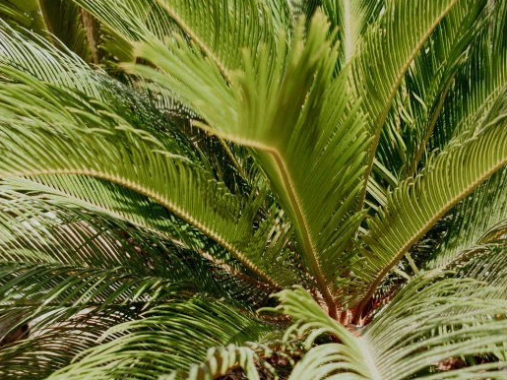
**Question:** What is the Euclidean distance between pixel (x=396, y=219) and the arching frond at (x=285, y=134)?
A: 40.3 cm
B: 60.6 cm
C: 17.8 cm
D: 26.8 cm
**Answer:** A

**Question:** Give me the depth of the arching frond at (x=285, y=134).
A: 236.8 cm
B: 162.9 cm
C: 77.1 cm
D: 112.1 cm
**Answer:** C

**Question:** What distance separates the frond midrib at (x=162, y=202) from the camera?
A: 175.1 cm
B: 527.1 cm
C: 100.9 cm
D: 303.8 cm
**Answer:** C

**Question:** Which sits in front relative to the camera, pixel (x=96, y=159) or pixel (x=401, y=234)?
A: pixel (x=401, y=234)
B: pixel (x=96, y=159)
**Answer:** B

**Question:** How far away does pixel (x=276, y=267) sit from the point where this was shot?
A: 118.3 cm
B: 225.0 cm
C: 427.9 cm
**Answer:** A

